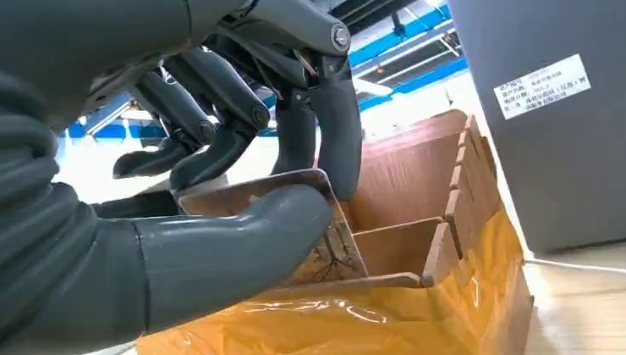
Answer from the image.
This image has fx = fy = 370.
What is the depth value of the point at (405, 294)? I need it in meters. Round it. 0.12
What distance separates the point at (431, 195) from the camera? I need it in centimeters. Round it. 26
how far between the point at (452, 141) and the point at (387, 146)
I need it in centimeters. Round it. 5
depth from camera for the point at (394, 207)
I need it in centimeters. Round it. 27
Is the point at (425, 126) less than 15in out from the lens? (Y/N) Y
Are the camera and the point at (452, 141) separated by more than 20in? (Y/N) N
